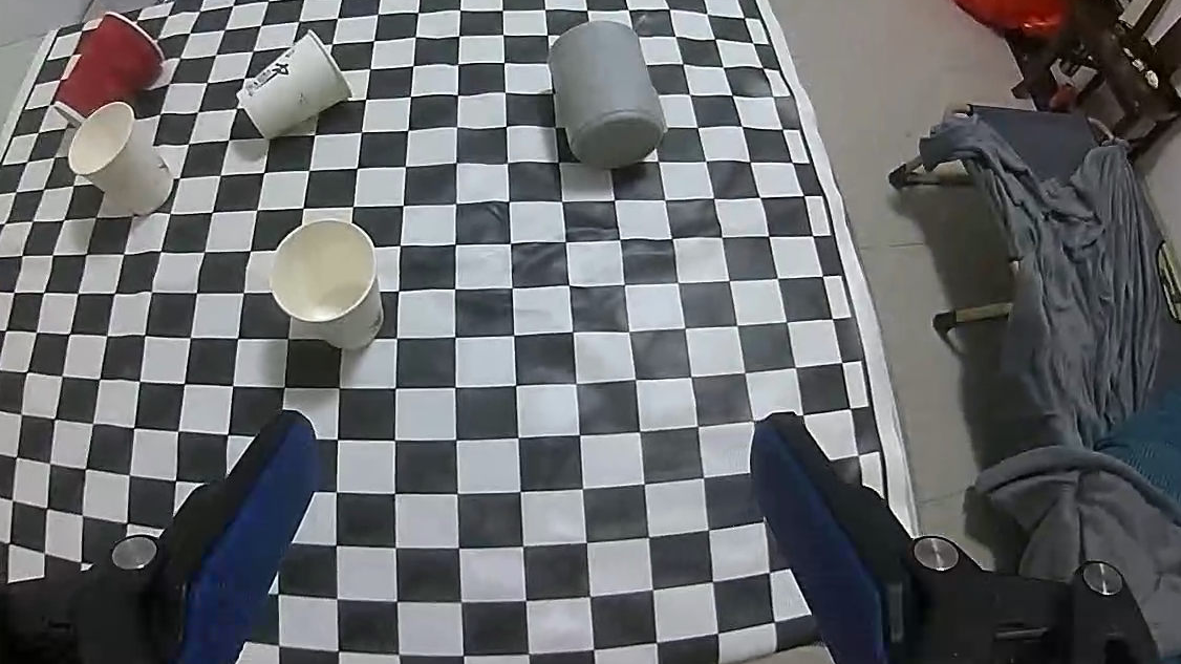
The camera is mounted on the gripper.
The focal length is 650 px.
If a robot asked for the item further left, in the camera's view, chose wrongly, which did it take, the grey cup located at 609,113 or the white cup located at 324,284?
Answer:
the grey cup
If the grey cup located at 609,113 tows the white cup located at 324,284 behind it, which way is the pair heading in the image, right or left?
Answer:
right
